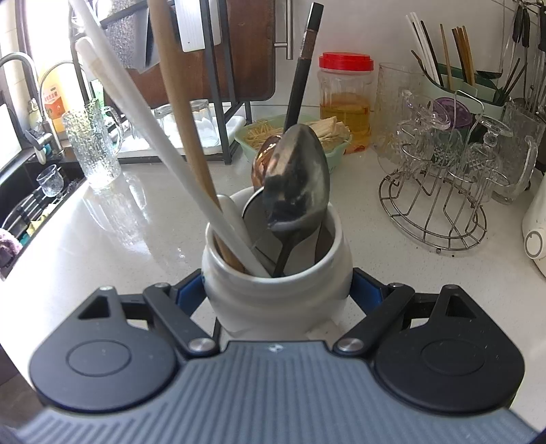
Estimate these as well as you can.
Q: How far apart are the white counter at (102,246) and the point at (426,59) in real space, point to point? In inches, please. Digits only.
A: 21.6
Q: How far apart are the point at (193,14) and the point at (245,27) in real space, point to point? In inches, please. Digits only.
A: 4.5
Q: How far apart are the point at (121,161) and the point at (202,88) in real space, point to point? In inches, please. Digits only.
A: 8.8
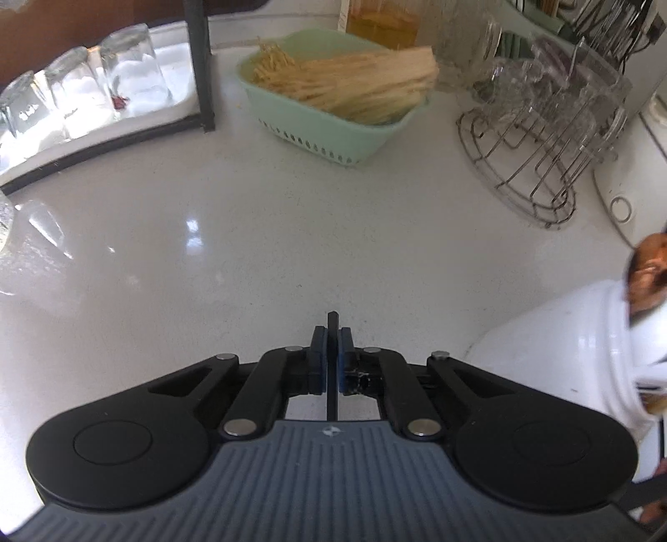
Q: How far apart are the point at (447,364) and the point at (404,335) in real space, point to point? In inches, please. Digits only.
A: 4.2
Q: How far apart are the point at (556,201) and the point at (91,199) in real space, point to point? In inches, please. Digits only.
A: 18.1
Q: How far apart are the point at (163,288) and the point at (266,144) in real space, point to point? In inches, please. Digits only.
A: 5.7
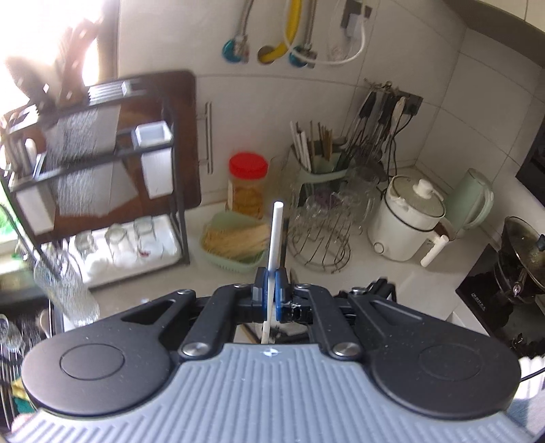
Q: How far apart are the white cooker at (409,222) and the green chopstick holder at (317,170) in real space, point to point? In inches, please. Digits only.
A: 10.9
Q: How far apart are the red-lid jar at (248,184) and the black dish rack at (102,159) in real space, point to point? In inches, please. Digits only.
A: 13.4
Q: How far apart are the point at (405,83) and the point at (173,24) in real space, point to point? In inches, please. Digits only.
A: 30.6
